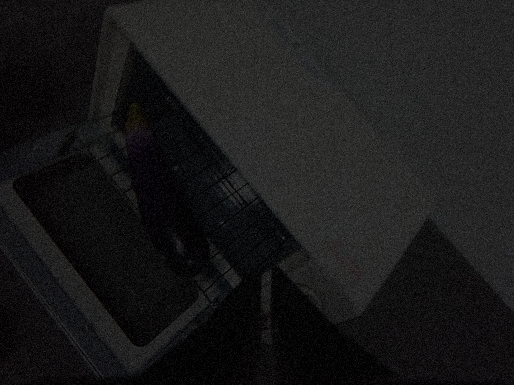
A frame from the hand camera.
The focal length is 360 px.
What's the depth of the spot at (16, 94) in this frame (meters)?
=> 0.477 meters
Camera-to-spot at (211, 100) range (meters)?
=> 0.343 meters
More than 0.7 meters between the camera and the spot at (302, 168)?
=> Nope
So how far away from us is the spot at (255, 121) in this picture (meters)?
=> 0.357 meters
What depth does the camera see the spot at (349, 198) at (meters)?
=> 0.366 meters
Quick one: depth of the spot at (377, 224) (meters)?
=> 0.368 meters
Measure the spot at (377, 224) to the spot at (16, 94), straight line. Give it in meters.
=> 0.473 meters
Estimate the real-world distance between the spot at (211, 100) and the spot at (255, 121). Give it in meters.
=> 0.047 meters
